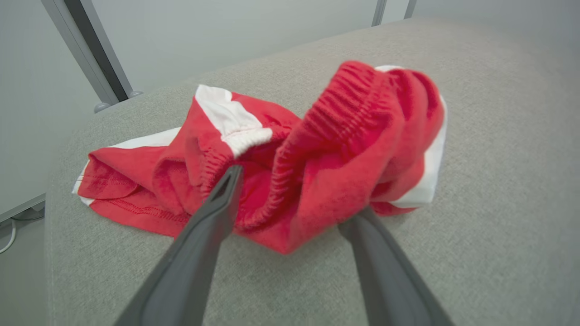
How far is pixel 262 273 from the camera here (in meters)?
0.143

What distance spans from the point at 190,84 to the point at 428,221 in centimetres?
33.8

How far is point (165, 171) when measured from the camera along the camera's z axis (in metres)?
0.154

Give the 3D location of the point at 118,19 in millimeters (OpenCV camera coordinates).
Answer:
(-356, -296, 440)

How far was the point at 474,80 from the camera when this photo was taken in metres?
0.316

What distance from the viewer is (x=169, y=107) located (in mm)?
279

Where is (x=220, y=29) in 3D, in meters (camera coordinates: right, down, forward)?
(-0.184, -0.356, 0.585)

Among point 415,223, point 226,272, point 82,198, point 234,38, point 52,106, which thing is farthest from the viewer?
point 234,38

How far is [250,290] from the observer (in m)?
0.136

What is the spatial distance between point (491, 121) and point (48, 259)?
1.540 ft

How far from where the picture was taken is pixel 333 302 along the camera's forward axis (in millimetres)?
132

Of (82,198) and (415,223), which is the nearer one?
(415,223)

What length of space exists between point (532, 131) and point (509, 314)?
0.754 feet

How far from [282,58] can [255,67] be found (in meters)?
0.053

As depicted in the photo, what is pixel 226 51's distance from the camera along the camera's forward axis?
63.5cm

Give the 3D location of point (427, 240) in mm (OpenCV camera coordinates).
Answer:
(101, 57, 158)

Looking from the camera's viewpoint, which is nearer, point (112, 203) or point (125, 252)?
point (125, 252)

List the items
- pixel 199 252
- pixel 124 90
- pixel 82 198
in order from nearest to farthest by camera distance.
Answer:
pixel 199 252 < pixel 82 198 < pixel 124 90

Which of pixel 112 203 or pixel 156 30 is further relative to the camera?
pixel 156 30

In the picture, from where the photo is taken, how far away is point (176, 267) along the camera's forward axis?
6.0 cm

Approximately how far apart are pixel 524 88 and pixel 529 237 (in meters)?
0.286

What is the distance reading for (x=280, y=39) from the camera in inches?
28.65

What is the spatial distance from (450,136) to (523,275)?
135 mm
